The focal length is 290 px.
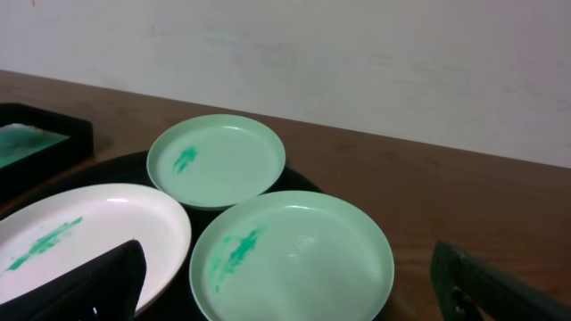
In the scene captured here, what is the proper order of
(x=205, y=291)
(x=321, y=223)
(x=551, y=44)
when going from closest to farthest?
1. (x=205, y=291)
2. (x=321, y=223)
3. (x=551, y=44)

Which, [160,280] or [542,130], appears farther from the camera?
[542,130]

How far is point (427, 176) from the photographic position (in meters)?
0.47

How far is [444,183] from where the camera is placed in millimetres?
462

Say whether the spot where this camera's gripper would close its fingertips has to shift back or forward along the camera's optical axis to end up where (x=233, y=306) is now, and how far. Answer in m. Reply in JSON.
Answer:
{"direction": "forward", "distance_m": 0.149}

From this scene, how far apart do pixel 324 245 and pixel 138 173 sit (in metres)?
0.27

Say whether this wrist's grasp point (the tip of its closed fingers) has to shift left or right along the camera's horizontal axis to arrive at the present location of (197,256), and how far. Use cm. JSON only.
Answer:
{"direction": "left", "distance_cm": 7.9}

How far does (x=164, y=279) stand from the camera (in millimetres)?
253

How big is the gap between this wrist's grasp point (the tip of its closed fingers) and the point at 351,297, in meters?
0.19

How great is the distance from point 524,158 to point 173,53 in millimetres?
732

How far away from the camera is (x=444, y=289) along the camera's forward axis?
0.09m

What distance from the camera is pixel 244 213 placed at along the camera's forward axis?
32.2 cm

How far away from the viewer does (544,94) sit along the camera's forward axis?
0.50m

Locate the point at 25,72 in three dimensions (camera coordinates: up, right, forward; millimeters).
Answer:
(210, -624, 695)

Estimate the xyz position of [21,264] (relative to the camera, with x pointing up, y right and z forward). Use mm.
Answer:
(-95, -236, 260)

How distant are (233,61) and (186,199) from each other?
336 mm

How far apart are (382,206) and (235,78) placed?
385 millimetres

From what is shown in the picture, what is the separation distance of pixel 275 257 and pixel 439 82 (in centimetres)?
44.5

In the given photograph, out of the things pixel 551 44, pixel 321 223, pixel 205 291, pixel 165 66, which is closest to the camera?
pixel 205 291

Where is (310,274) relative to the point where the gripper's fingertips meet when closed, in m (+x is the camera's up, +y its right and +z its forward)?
(-0.074, 0.026, 0.180)

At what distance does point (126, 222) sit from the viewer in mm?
313

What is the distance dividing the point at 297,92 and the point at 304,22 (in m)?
0.13

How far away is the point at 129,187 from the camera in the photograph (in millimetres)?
334

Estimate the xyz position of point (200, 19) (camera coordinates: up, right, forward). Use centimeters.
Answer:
(26.8, -15.8, 55.0)

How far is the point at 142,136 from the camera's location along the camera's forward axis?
495mm

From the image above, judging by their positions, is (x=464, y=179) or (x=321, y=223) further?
(x=464, y=179)

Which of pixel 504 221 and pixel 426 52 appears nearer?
pixel 504 221
